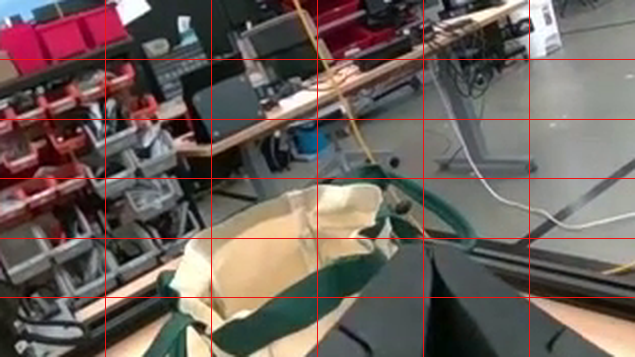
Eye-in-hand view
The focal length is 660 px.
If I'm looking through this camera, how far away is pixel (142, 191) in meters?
Roughly 2.40 m.

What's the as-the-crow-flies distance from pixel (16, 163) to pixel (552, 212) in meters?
Roughly 2.04 m.

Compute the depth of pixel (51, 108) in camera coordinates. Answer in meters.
Roughly 2.28 m.

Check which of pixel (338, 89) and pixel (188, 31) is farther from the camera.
Pixel (188, 31).

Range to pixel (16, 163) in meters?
Roughly 2.30 m.

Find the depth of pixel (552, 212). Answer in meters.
Roughly 2.65 m.

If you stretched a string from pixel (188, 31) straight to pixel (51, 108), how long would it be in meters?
Roughly 2.97 m.

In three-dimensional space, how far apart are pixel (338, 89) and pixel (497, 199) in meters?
Roughly 0.96 m.

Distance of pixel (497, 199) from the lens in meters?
Roughly 3.00 m.

